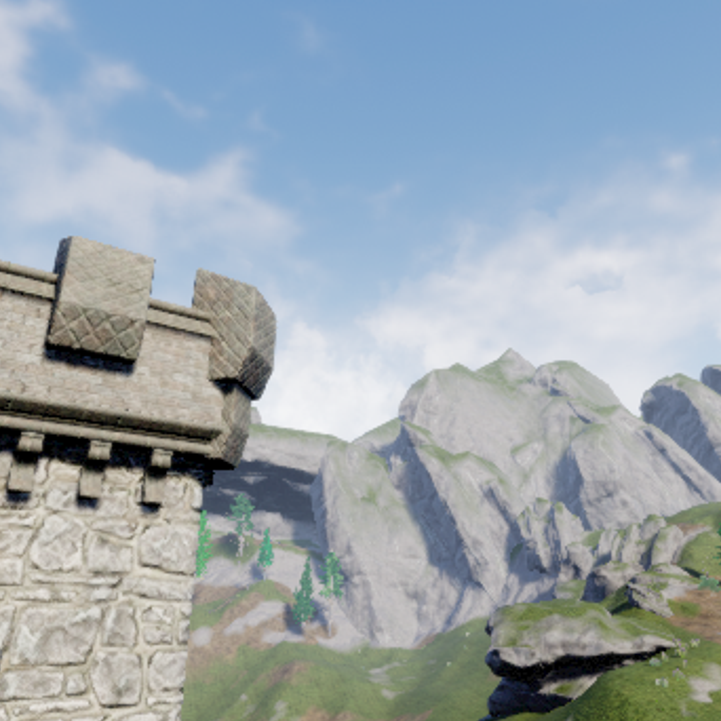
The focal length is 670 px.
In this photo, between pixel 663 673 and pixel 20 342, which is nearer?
pixel 20 342

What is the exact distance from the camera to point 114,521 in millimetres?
11034

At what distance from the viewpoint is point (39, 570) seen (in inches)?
403

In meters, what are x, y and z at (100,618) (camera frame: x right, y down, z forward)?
(-3.90, 3.84, 10.54)

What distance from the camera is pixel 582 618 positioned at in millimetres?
52145

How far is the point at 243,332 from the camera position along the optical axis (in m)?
12.3

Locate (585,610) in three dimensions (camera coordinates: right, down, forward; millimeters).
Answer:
(17394, 19107, 53213)

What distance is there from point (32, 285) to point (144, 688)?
6429mm

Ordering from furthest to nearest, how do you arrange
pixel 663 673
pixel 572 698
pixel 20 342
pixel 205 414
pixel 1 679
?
pixel 572 698, pixel 663 673, pixel 205 414, pixel 20 342, pixel 1 679

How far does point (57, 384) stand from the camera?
34.8 ft

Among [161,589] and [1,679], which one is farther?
[161,589]

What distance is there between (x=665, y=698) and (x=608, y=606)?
2933 cm

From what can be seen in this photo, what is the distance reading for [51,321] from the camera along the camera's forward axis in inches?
414

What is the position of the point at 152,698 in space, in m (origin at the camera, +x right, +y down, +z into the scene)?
(-3.13, 5.07, 10.67)

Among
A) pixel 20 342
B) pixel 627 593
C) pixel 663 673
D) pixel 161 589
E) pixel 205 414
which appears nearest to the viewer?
pixel 20 342

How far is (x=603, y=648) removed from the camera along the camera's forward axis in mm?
49194

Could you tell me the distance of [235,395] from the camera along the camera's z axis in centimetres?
1217

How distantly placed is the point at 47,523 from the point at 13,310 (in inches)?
129

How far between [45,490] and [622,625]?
171 feet

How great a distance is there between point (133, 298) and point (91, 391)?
5.33ft

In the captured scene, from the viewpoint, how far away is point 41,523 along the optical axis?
10.4 metres

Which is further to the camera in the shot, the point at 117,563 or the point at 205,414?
the point at 205,414

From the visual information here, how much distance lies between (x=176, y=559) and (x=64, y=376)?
3.49 meters
